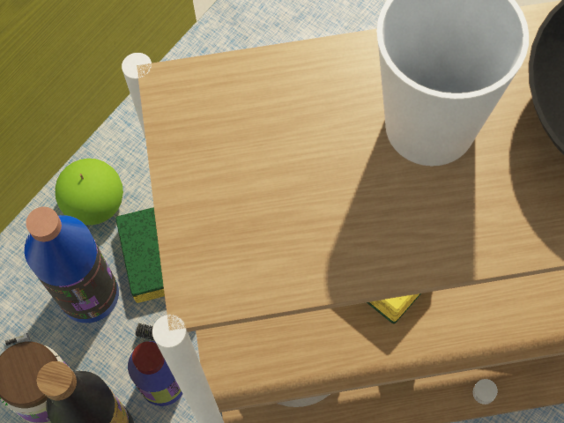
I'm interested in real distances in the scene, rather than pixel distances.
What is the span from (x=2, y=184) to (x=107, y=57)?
0.854ft

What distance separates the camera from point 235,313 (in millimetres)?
584

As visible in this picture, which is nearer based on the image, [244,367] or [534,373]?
[244,367]

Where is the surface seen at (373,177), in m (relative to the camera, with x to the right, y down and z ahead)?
(0.058, -0.021, 0.618)

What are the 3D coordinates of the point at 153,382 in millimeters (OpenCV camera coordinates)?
(-127, 169, 967)

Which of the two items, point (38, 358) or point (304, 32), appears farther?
point (304, 32)

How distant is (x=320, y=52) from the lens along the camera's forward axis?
655 millimetres

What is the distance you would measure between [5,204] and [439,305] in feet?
3.063

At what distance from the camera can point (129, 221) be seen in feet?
3.595

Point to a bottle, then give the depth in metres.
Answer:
(78, 397), 0.854 metres

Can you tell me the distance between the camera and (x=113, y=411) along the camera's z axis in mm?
922

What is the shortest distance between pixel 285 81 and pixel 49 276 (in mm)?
404

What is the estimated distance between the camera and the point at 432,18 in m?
0.579

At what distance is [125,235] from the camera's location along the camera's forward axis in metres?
1.089

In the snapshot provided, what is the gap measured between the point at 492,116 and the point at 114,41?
1024 millimetres

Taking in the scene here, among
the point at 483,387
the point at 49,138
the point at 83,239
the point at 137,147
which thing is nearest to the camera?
the point at 83,239

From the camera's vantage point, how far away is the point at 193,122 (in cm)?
63.7

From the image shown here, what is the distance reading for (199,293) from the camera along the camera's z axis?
1.935ft
